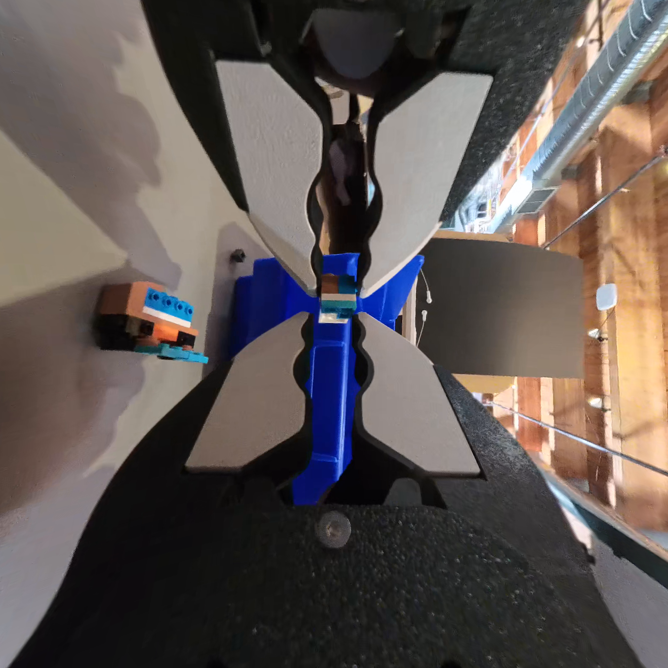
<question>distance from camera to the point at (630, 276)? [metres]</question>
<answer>2.846m</answer>
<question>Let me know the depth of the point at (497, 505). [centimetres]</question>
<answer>5.8cm</answer>
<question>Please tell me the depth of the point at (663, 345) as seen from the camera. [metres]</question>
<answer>2.716m</answer>
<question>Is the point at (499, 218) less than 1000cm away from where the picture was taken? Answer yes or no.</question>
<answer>yes</answer>
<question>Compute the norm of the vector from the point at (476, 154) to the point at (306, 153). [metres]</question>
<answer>0.049m</answer>
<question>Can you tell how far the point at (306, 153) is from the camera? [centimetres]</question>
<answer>8.3cm</answer>
